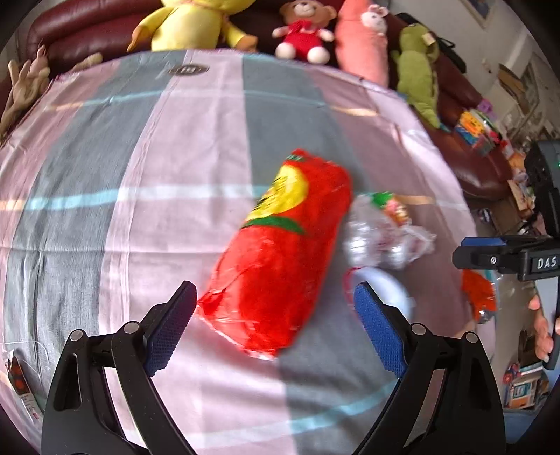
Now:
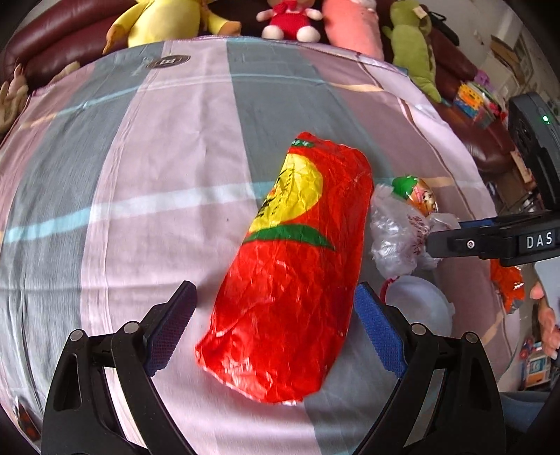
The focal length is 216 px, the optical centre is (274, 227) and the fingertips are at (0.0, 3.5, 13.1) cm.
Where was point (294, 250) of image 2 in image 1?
[279, 234]
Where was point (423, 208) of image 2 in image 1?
[395, 219]
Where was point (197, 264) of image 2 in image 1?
[204, 241]
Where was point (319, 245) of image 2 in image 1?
[299, 233]
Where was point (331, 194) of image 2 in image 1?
[313, 198]
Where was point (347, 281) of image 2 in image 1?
[318, 263]
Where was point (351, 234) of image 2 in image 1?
[326, 229]
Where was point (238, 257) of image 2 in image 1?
[236, 237]
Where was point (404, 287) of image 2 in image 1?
[366, 276]
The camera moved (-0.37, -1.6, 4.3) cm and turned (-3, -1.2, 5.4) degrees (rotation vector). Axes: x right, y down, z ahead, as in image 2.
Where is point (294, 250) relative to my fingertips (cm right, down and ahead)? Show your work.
Match in image 1: (279, 234)
Lens distortion: small
Corrected for the turn = (279, 234) rotated by (3, 1.2, -5.4) degrees = (284, 222)
Shift in y = 222 − 250 = -28 px
Pixels from centre = 222 − 227 = -5 px
Depth = (focal length × move down − pixels from centre × move ahead) ÷ shift = (216 × (-1.6) − (-5) × 4.3) ÷ (-28) = (-345.6 − (-21.5)) ÷ (-28) = -324.1 ÷ (-28) = 11.6 cm
Right of the camera = (x − centre x) × depth ÷ focal length = (294 − 274) × 11.6 ÷ 216 = 1.1 cm
Down from the camera = (y − centre y) × depth ÷ focal length = (250 − 227) × 11.6 ÷ 216 = 1.2 cm
Offset = (right, down, depth) − fingertips = (1.1, 1.2, 11.6) − (0.0, 3.5, 13.1) = (1.1, -2.3, -1.5) cm
Between the fingers? no
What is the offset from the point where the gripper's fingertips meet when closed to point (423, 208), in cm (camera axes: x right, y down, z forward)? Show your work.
Match in image 1: (395, 219)
Lens distortion: too large to triangulate
Depth by eye ≈ 16.7 cm
Right of the camera ≈ 14.1 cm
Down from the camera ≈ -1.8 cm
Offset = (right, down, depth) − fingertips = (14.1, -1.8, 16.7) − (0.0, 3.5, 13.1) = (14.1, -5.3, 3.6) cm
Between the fingers? no
